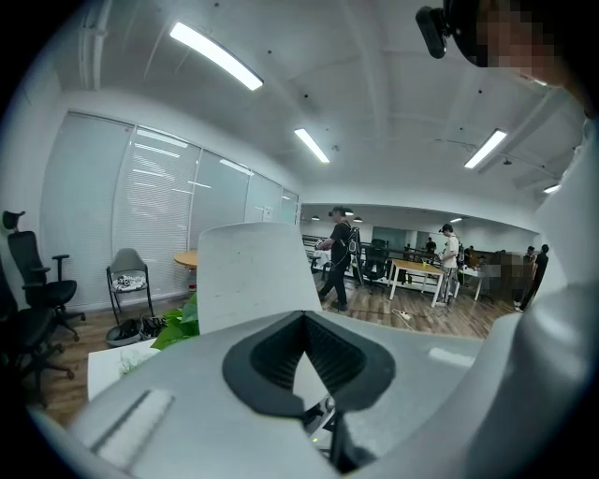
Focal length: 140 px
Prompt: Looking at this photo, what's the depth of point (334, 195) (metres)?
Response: 3.716

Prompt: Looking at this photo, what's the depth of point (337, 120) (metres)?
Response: 2.355

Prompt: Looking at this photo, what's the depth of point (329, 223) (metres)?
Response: 4.373

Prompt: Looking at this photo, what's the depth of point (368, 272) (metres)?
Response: 2.824

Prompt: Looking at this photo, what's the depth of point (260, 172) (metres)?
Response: 2.797

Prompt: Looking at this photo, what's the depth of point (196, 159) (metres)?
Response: 1.680

